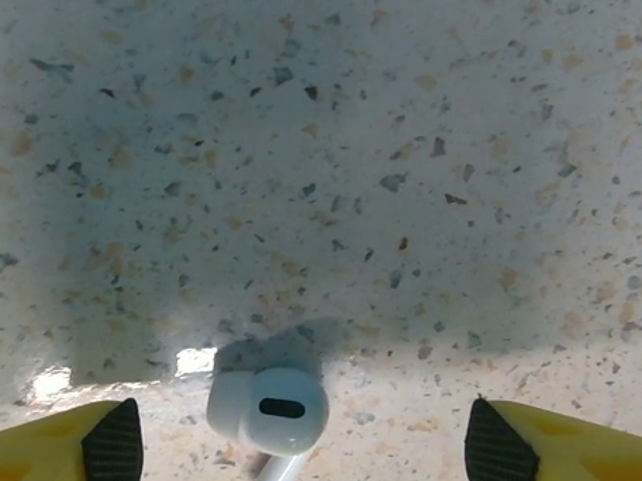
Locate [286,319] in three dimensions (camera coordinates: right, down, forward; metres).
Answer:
(-0.007, 0.015, 0.103)

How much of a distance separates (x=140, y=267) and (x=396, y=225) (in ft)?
0.15

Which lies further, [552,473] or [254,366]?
[254,366]

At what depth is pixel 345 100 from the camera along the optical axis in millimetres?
92

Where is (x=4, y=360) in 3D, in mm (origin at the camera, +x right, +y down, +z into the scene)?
(-59, 22, 100)

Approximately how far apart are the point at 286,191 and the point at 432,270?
3.1 cm

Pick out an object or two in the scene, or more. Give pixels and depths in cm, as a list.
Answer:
- loose white earbud (268, 414): 9.5 cm
- table (266, 93): 9.1 cm

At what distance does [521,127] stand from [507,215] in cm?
1.6

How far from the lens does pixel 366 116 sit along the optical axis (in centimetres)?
9.4

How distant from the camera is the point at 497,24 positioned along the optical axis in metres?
0.09

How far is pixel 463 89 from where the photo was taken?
9.4 cm

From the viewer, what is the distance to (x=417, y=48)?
9.1cm

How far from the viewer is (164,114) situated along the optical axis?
0.295 feet

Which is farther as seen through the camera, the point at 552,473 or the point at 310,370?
the point at 310,370

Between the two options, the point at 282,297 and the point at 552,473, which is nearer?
the point at 552,473

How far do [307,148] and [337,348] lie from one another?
0.127 feet

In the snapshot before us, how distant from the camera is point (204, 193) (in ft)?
0.31

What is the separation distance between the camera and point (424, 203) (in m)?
0.10
